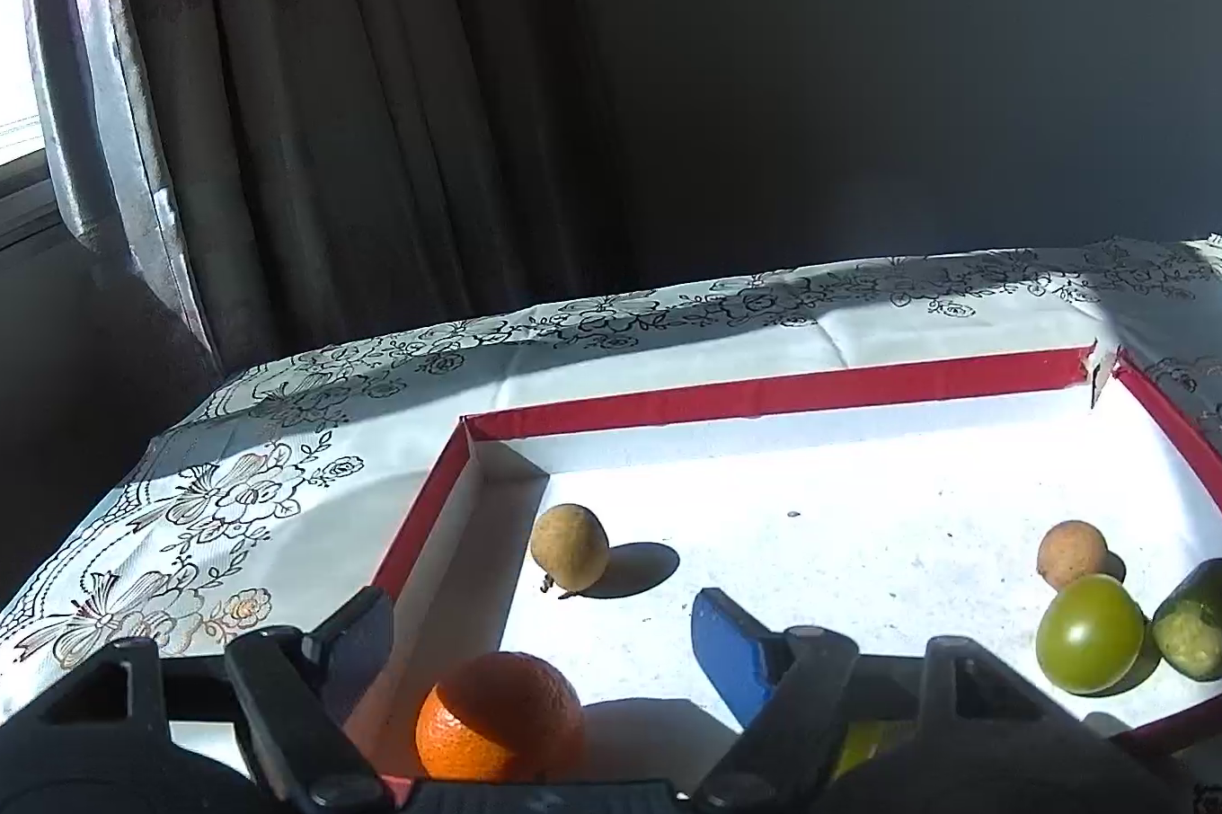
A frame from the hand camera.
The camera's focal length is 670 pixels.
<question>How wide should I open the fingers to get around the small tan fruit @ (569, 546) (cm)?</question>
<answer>2.6</answer>
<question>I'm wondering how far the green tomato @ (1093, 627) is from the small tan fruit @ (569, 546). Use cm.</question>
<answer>17.1</answer>
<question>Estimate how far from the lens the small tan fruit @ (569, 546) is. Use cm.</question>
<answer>22.4</answer>
